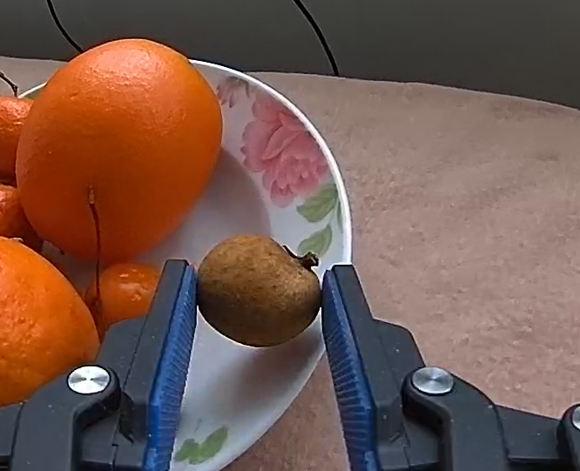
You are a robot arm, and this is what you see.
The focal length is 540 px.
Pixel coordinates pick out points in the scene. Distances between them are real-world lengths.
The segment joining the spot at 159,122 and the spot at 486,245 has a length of 0.118 m.
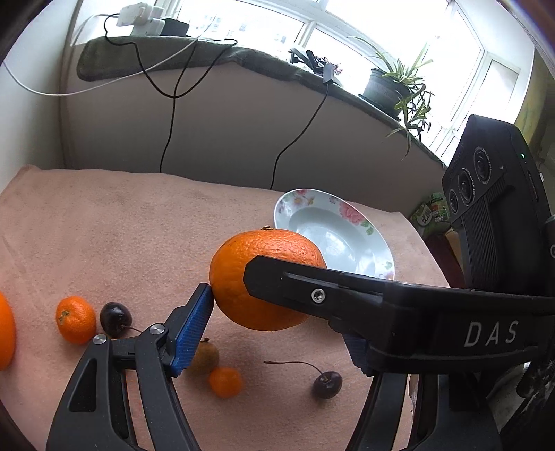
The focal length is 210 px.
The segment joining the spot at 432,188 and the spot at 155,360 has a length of 0.968 m.
